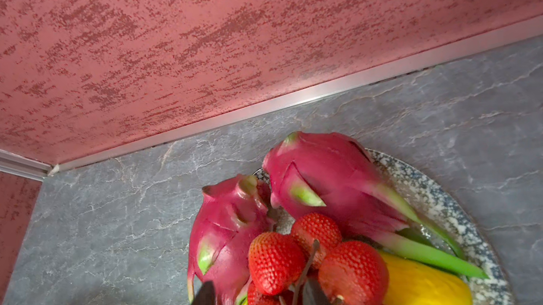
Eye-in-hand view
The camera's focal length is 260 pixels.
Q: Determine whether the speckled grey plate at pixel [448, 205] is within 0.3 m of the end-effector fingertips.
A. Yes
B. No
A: A
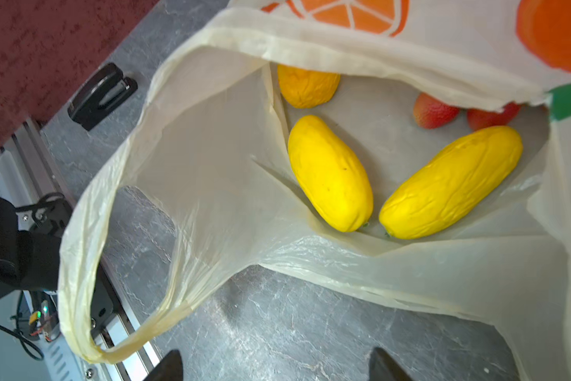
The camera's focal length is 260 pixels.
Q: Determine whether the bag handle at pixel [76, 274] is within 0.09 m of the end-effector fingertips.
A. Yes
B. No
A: B
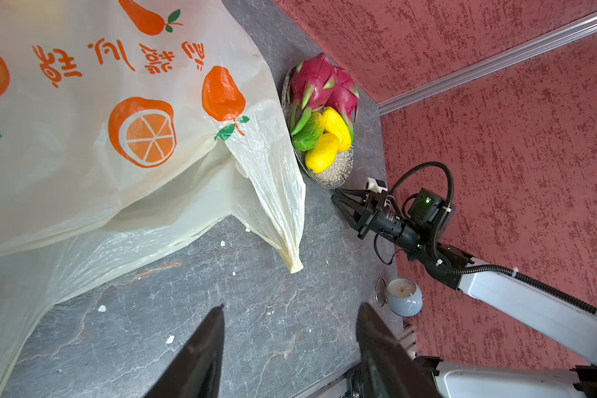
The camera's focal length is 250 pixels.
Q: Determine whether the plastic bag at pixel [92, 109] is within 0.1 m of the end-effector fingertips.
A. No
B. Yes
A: A
